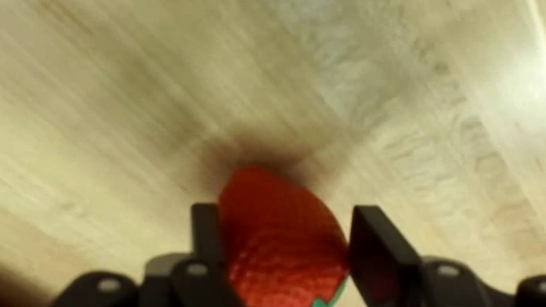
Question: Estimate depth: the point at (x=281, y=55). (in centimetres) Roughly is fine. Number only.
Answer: 15

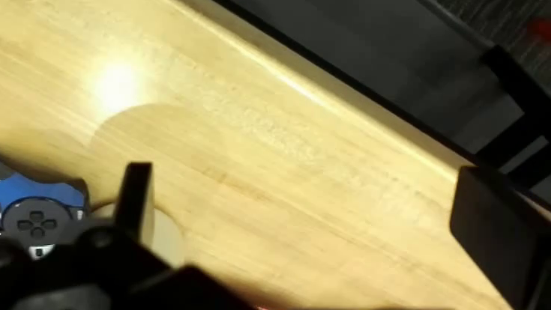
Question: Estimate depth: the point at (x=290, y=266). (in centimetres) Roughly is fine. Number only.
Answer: 46

